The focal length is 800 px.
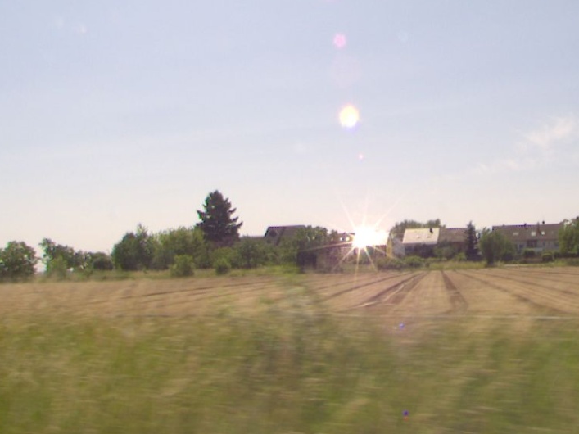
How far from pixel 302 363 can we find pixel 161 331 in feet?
8.25

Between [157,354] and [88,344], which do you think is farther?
[88,344]

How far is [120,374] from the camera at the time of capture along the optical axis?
6.90 m

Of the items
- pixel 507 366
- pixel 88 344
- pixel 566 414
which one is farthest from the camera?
pixel 88 344

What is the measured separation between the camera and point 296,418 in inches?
225

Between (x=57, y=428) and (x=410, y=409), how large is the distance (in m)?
2.68

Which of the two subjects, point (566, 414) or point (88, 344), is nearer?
point (566, 414)

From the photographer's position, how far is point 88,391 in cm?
625

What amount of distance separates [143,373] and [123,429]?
0.65 metres

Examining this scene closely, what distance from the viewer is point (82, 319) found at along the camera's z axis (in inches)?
354

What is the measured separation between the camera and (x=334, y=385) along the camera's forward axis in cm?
633

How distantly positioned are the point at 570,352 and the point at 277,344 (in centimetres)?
243

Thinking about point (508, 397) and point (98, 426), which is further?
point (98, 426)

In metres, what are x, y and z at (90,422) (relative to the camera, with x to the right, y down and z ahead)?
(-1.30, 1.31, 5.40)

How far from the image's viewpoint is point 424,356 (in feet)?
19.8

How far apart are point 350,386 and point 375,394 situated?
0.20 metres

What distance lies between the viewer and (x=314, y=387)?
618 centimetres

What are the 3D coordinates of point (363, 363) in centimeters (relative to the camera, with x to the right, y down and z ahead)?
(63, 118, 661)

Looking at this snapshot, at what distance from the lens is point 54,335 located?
8293mm

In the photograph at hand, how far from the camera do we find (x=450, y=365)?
20.2 ft

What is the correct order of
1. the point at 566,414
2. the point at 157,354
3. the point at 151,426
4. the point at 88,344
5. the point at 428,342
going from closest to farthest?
the point at 566,414, the point at 151,426, the point at 428,342, the point at 157,354, the point at 88,344

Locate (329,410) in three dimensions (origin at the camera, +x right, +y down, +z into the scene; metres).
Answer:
(0.32, 1.42, 6.04)

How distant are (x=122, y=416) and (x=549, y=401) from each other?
3.26 meters
